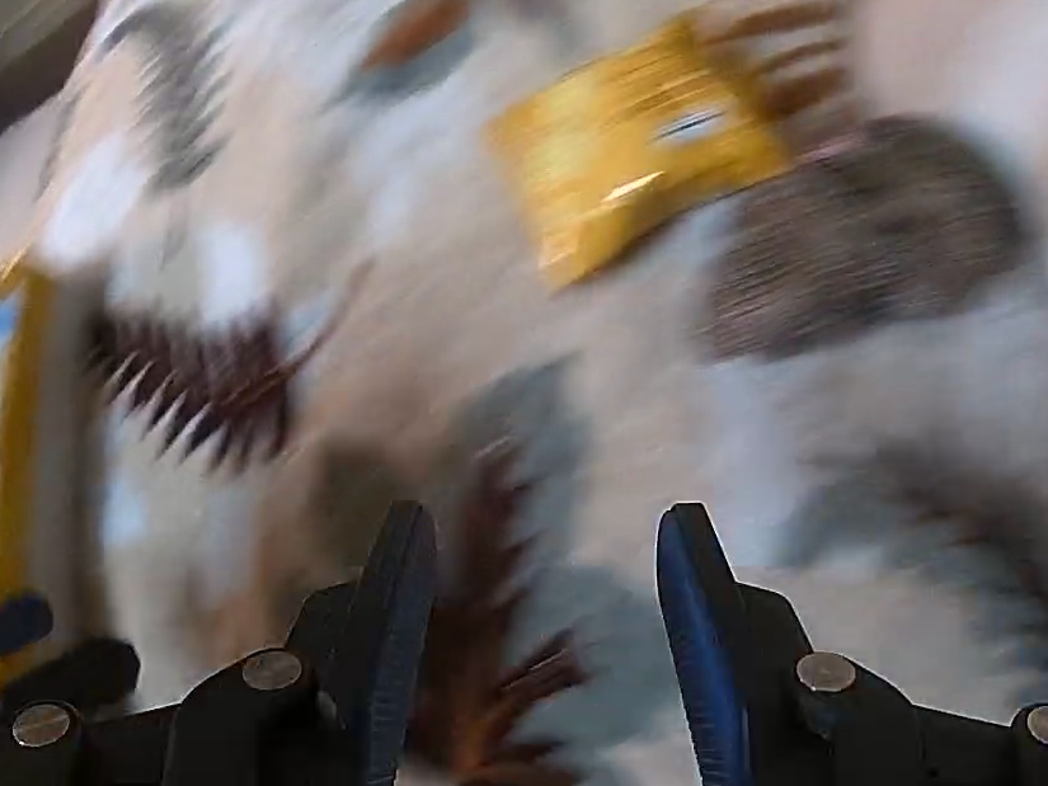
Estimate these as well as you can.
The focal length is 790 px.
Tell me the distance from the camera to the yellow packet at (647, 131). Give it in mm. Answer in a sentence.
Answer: It's roughly 200 mm from the lens.
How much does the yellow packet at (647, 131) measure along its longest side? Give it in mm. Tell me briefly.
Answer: Around 71 mm, longest side.
